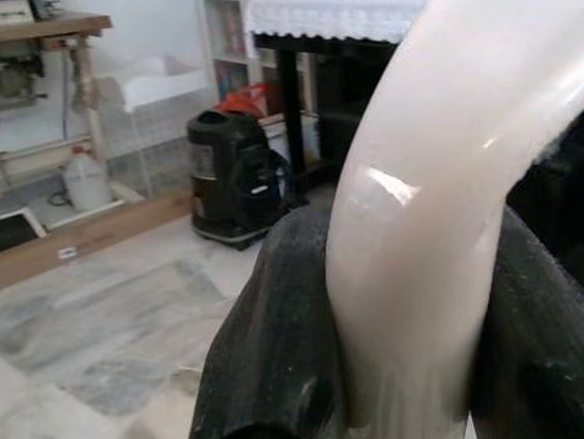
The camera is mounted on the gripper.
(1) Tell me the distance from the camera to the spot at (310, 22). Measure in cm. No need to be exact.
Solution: 145
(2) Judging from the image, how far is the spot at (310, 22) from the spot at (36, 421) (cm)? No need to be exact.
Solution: 122
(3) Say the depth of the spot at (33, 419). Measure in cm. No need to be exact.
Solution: 110
